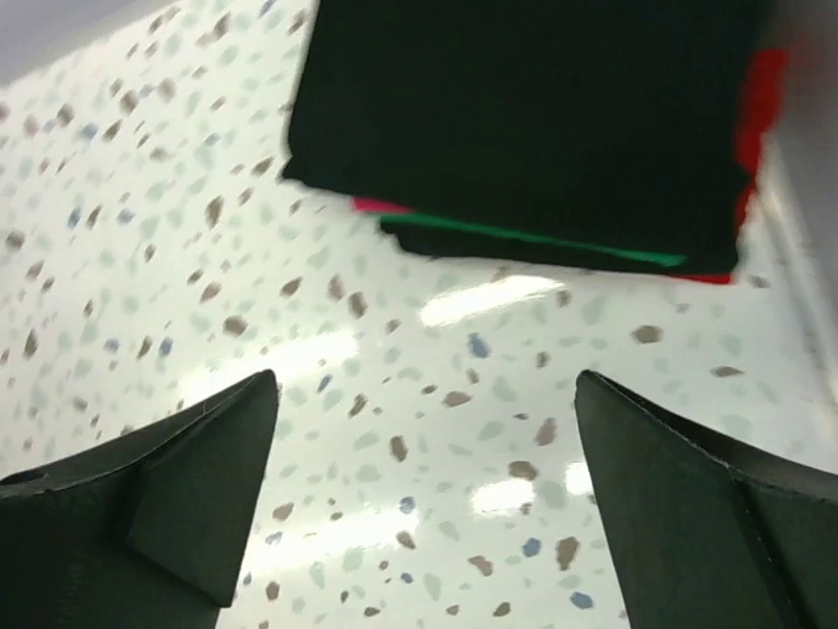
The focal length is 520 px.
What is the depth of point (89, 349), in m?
0.470
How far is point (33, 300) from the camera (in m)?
0.484
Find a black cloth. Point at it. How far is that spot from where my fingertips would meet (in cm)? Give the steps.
Where the fingertips would meet: at (424, 384), depth ≈ 14.9 cm
Black cloth: at (563, 118), depth ≈ 30.9 cm
Forward = object depth − fingertip depth = 30.9 − 14.9 = 16.0 cm
Right of the fingertips ≈ 8.2 cm
Down from the fingertips ≈ -14.1 cm
Total distance = √(forward² + right² + down²) = √(16.0² + 8.2² + (-14.1)²) = 22.8 cm
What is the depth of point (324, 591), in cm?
41.9
